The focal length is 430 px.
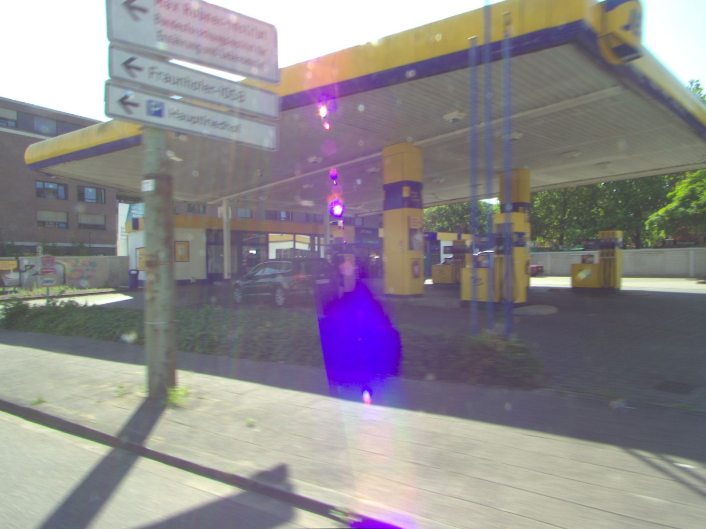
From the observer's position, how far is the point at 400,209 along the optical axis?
13.1 m

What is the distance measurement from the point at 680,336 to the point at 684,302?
20.7 ft

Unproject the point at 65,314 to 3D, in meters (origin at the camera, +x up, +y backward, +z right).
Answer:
(-1.18, -10.46, -7.02)

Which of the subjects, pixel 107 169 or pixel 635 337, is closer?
pixel 635 337

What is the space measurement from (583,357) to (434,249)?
29.8m

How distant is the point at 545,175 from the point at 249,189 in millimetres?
13323

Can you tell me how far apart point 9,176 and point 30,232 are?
547 centimetres

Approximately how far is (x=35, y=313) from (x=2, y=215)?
131 feet

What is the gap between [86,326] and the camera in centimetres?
926

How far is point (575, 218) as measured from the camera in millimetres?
43807

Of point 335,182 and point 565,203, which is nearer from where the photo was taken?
point 335,182

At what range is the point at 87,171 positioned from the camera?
1648 cm

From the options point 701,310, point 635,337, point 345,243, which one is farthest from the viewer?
point 345,243

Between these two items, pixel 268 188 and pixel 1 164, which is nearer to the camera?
pixel 268 188

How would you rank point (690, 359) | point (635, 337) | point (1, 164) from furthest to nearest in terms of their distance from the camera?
1. point (1, 164)
2. point (635, 337)
3. point (690, 359)

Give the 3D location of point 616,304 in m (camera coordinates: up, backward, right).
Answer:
(-1.09, -12.41, 7.48)

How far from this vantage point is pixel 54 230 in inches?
1762

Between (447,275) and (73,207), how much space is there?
43.6 meters

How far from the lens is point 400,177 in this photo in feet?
42.9

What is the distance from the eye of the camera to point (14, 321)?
424 inches

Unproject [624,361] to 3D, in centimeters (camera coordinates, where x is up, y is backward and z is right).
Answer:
(-133, -621, 386)

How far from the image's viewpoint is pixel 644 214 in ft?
126

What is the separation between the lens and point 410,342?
5.50 m
